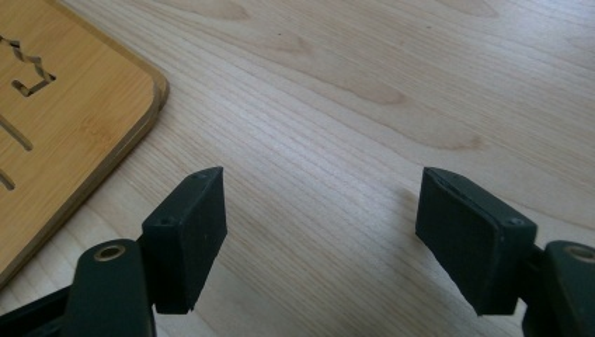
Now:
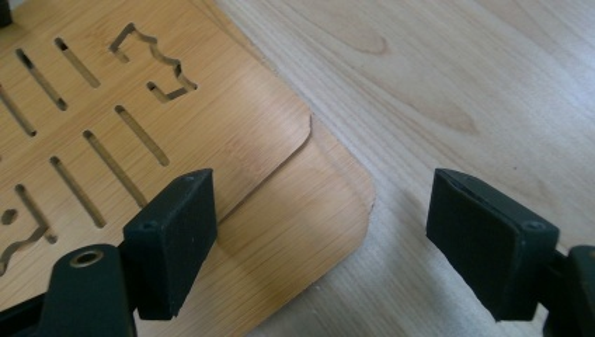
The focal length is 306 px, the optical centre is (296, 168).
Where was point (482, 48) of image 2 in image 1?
out of view
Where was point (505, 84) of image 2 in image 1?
out of view
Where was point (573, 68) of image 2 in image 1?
out of view
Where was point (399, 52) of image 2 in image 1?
out of view
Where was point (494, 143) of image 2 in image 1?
[263, 21]
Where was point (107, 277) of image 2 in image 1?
on the gripper
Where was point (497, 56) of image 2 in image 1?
out of view
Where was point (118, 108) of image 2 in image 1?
out of view
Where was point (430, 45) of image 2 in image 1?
out of view
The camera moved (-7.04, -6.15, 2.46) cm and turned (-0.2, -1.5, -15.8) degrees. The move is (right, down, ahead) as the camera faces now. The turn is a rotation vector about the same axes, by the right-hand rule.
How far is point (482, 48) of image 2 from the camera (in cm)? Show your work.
In image 1: out of view, so can't triangulate
Depth ≈ 13.2 cm
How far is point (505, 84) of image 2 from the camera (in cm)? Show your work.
In image 1: out of view, so can't triangulate
Depth ≈ 12.6 cm
